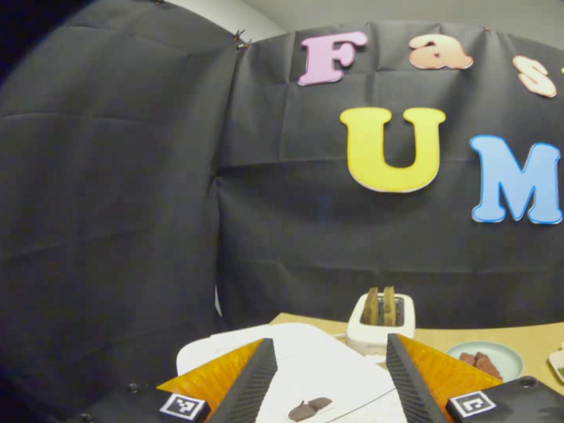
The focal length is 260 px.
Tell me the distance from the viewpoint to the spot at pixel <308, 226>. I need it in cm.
85.2 cm
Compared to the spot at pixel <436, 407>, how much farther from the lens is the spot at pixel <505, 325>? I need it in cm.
43.8 cm
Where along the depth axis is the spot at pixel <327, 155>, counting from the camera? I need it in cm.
82.9 cm
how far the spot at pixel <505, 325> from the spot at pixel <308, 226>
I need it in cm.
79.3 cm
